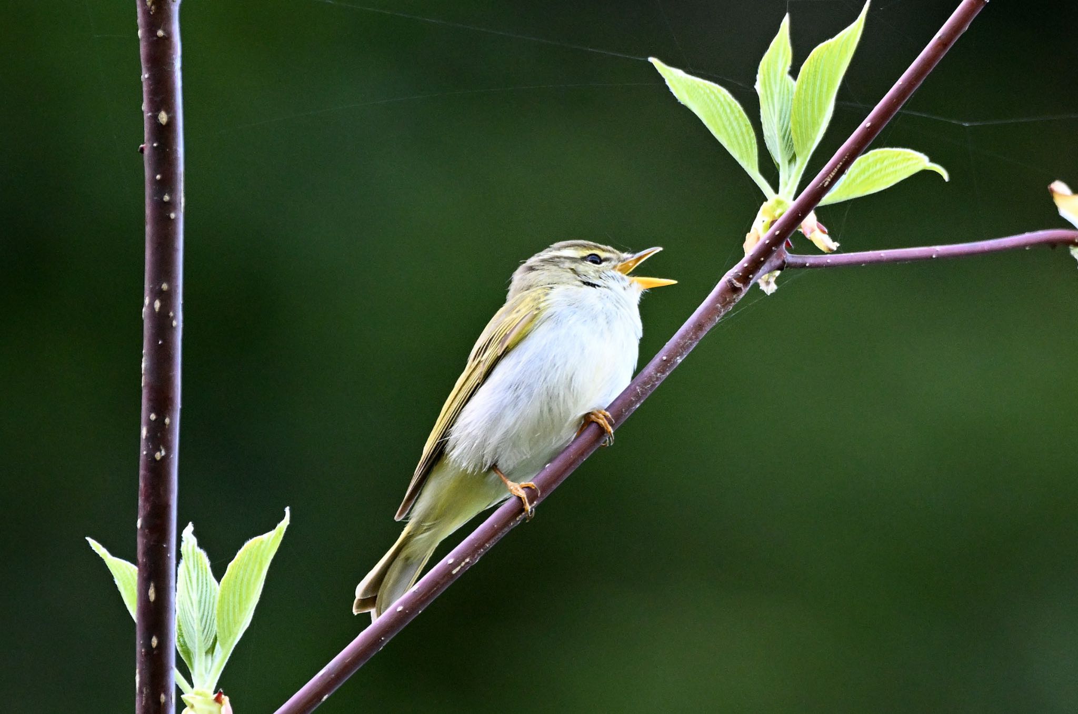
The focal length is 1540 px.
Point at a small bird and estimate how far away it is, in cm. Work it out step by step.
Pixel: (520, 399)
Opposite edges: (358, 613), (642, 250)
Size in pixels = sqrt((642 - 358)^2 + (613 - 250)^2) = 461 px
Real size: about 10.0 cm
Distance = focal length * real size / size in pixels = 1540 * 10.0 / 461 = 33.4 cm
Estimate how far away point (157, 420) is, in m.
0.21
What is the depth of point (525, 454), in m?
0.33
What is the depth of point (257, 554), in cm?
22.3
